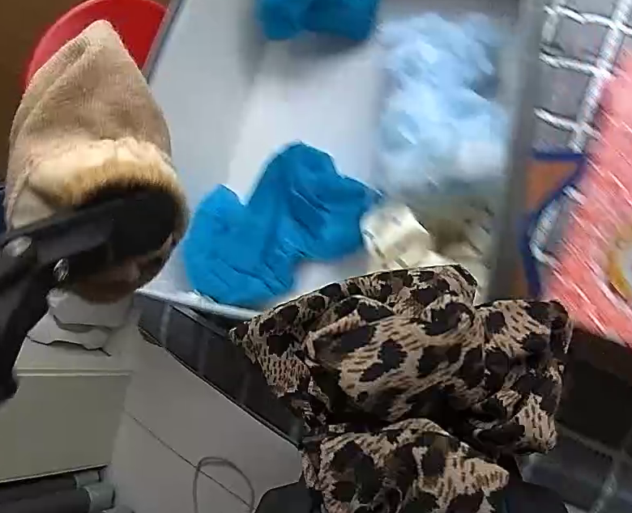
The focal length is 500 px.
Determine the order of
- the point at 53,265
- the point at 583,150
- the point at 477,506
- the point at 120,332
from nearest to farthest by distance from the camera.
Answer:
the point at 477,506 < the point at 53,265 < the point at 583,150 < the point at 120,332

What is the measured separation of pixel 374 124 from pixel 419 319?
0.659 ft

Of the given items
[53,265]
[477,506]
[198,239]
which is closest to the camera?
[477,506]

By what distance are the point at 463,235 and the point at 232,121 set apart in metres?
0.191

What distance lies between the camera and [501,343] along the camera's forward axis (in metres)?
0.098

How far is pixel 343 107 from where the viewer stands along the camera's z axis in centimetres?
29.3

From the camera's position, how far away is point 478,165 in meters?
0.195

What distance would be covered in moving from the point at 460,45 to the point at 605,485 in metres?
0.233

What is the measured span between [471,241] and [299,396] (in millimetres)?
119

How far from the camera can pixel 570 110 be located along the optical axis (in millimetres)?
237

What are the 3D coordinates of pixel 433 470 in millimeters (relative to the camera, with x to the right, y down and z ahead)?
(21, 39, 82)

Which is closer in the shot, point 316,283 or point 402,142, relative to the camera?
point 402,142

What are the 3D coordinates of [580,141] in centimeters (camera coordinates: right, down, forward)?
(13.6, -6.5, 23.2)

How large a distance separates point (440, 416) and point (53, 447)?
1.169 metres

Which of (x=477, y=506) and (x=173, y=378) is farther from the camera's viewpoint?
(x=173, y=378)

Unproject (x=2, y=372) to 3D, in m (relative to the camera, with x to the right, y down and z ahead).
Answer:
(-0.068, 0.022, 0.089)

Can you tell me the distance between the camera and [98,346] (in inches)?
43.29

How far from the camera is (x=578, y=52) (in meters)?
0.239

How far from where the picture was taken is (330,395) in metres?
0.102

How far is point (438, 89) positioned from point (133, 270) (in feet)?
0.528

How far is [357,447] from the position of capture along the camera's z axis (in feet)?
0.300

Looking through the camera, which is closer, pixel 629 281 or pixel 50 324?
pixel 629 281

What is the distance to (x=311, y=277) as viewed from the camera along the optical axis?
275 mm
